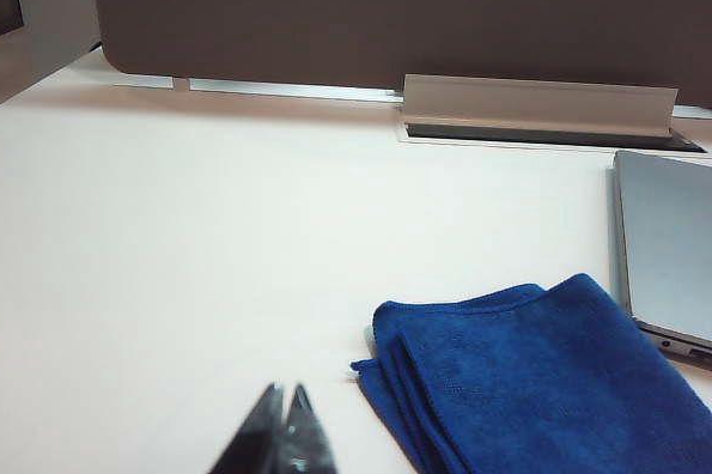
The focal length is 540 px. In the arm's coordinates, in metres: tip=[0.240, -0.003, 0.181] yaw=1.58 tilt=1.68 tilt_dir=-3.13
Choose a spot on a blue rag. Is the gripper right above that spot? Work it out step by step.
Blue rag: pixel (524, 378)
Spot straight below the gripper: below the picture
Offset right in the picture ≈ 0.118 m
Offset up in the picture ≈ 0.169 m
Picture right, in the arm's axes = (cos(yaw), sin(yaw)) = (cos(1.58), sin(1.58)) = (-0.009, 1.000)
Picture up, in the arm's axes = (-sin(yaw), cos(yaw)) = (-1.000, -0.009)
Move = offset right · picture right + offset up · picture up = 0.118 · (-0.009, 1.000) + 0.169 · (-1.000, -0.009) = (-0.170, 0.116) m
New position = tip + move = (0.240, -0.003) + (-0.170, 0.116) = (0.070, 0.113) m
Length of the move = √((-0.170)² + 0.116²) = 0.206 m
Lined up (within 0.02 m)? 0.206 ≥ 0.02, so no
